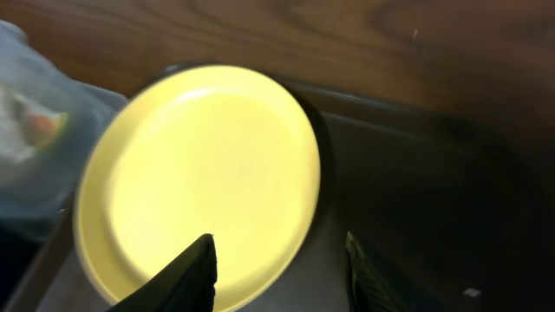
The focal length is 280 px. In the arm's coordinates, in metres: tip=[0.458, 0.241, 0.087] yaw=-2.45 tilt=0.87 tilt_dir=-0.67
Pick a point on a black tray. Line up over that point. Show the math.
Black tray: pixel (430, 189)
Where the gripper would land: (310, 267)
Error right in the picture ≈ 0.078 m
Error up in the picture ≈ 0.046 m
Picture right, in the arm's axes = (cos(yaw), sin(yaw)) = (cos(-2.45), sin(-2.45)) = (-0.770, -0.638)
Picture up, in the arm's axes = (-sin(yaw), cos(yaw)) = (0.638, -0.770)
Move = error right × picture right + error up × picture up = 0.078 × (-0.770, -0.638) + 0.046 × (0.638, -0.770) = (-0.031, -0.085) m
Target = tip + move = (0.458, 0.241) + (-0.031, -0.085) = (0.427, 0.156) m
Distance to move = √((-0.031)² + (-0.085)²) = 0.090 m
Lined up before the move (within 0.02 m)? 0.090 ≥ 0.02, so no
